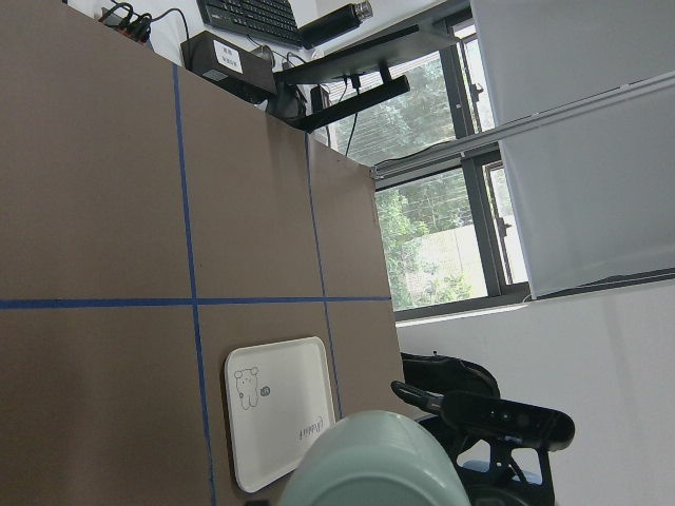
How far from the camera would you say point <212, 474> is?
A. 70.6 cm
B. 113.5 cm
A
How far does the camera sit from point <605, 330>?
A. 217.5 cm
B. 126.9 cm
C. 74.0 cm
A
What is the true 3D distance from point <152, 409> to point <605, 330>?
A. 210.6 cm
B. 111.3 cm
A
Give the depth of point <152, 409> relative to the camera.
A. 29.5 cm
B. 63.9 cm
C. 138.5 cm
B
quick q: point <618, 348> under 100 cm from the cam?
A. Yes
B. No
B
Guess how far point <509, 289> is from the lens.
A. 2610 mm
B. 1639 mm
A
